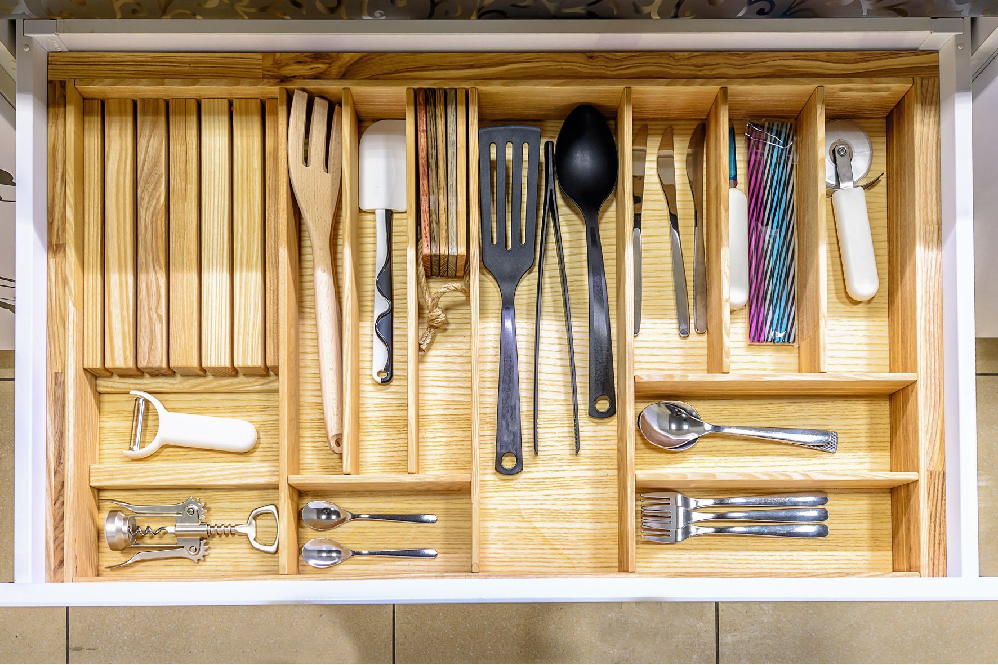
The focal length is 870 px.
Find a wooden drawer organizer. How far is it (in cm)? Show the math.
Pixel: (443, 393)
Edges: (54, 298), (940, 346)
Span in pixels = √((940 − 54)² + (346 − 298)²) = 887 px
Real span ≈ 84.8 cm
Depth = focal length × real span / span in pixels = 870 × 84.8 / 887 = 83.2 cm
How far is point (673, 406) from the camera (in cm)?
84.5
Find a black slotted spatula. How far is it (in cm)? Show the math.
Pixel: (508, 263)
Edges: (508, 125), (508, 472)
Span in pixels = 472 − 125 = 347 px
Real span ≈ 33.8 cm
Depth = focal length × real span / span in pixels = 870 × 33.8 / 347 = 84.7 cm
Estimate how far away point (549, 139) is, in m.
0.875
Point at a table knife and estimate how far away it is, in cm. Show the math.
Pixel: (675, 226)
Edges: (665, 130), (685, 335)
Span in pixels = √((685 − 665)² + (335 − 130)²) = 206 px
Real span ≈ 20.7 cm
Depth = focal length × real span / span in pixels = 870 × 20.7 / 206 = 87.4 cm
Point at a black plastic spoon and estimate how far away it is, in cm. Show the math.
Pixel: (588, 197)
Edges: (585, 104), (606, 415)
Span in pixels = √((606 − 585)² + (415 − 104)²) = 312 px
Real span ≈ 30.5 cm
Depth = focal length × real span / span in pixels = 870 × 30.5 / 312 = 85.0 cm
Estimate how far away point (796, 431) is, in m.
0.849
